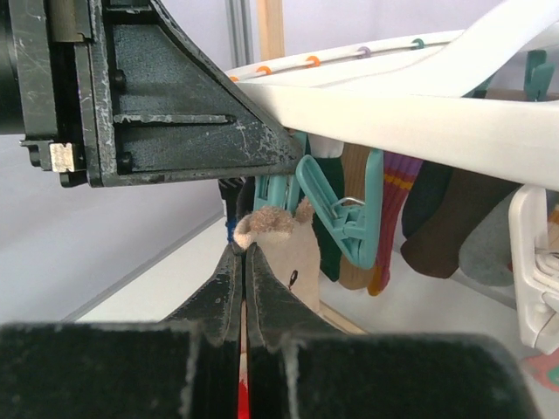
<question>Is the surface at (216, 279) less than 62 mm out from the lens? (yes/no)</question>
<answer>No</answer>
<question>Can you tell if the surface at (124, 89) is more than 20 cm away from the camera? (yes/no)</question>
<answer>No</answer>
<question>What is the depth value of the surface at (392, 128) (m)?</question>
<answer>0.122 m</answer>
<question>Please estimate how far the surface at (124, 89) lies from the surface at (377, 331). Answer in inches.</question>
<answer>21.5 in</answer>
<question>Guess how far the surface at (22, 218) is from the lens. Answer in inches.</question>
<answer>21.1 in</answer>
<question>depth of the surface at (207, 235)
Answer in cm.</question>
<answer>75.8 cm</answer>
